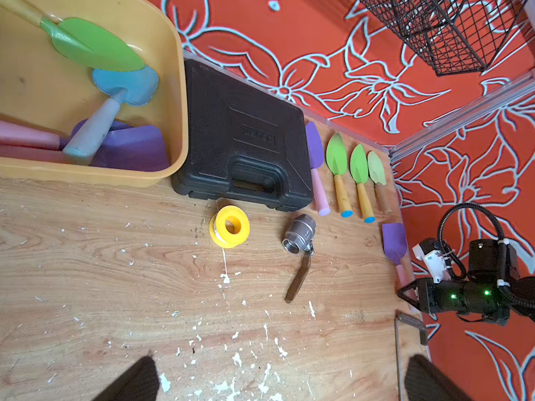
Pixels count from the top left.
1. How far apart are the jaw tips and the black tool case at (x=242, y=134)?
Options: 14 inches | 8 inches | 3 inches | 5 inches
14 inches
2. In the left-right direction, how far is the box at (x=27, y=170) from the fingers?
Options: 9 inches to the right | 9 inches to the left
9 inches to the left
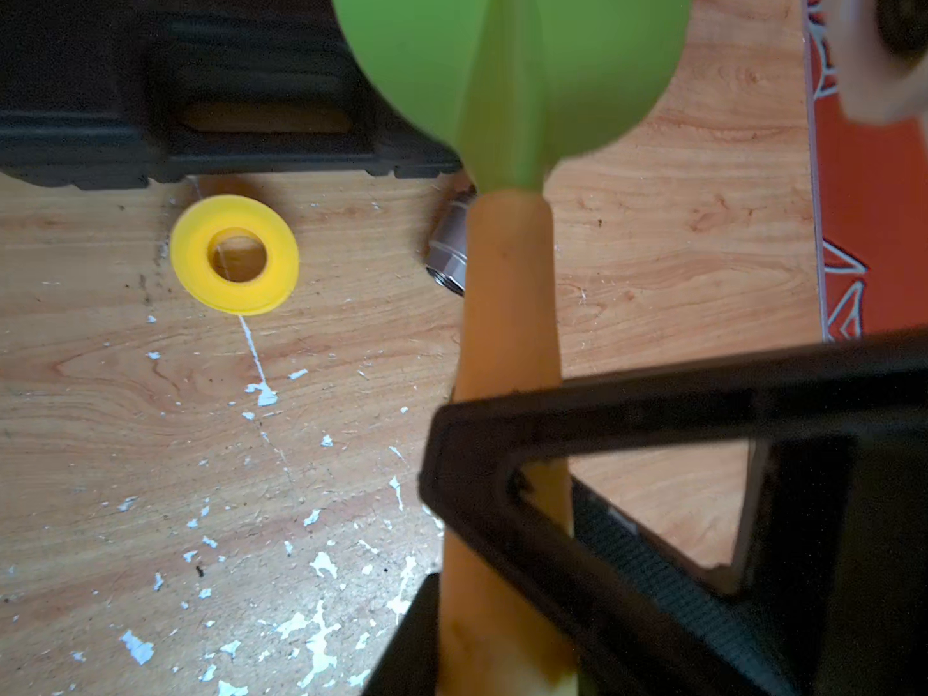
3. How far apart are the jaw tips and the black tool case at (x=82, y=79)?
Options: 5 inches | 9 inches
9 inches
